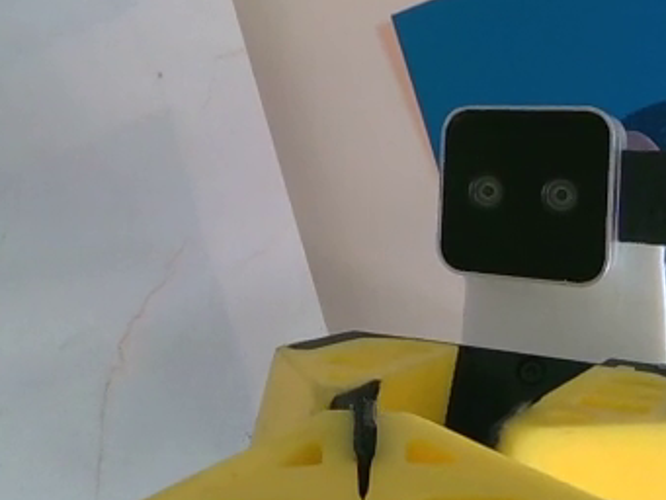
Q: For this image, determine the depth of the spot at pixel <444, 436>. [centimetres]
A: 8.5cm.
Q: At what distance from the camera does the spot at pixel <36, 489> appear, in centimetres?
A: 35.7cm.
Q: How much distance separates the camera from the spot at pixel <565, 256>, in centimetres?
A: 18.2cm.
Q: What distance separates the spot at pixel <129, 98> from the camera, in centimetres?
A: 50.2cm.
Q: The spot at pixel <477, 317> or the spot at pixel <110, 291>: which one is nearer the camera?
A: The spot at pixel <477, 317>.
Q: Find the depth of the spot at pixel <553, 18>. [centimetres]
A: 63.8cm.
